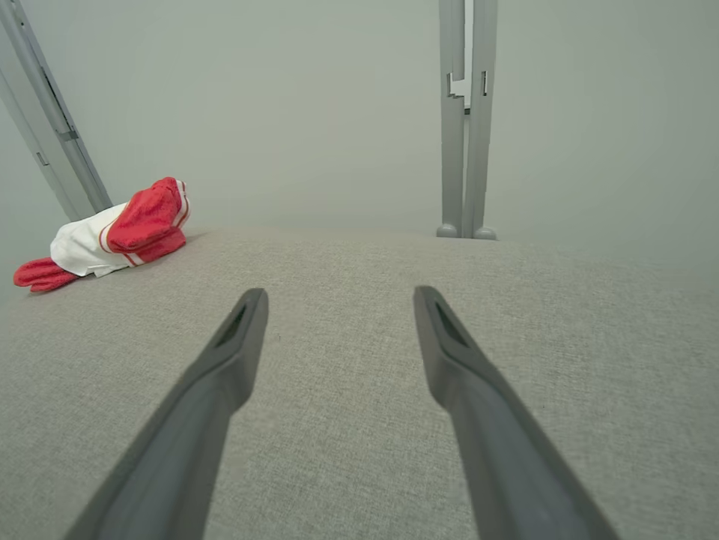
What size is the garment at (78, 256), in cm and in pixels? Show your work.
Physical span ≈ 23.8 cm
Edge pixels: (18, 285), (189, 205)
Span in pixels = √((189 - 18)² + (285 - 205)²) = 189 px
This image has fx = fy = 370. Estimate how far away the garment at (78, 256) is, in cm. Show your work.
Distance = focal length × physical span / span in pixels = 370 × 23.8 / 189 = 46.6 cm
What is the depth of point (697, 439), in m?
0.18
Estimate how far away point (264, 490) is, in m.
0.20
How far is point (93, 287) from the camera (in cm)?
44.5
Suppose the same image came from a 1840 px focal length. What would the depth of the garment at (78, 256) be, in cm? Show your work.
Distance = focal length × physical span / span in pixels = 1840 × 23.8 / 189 = 231.7 cm
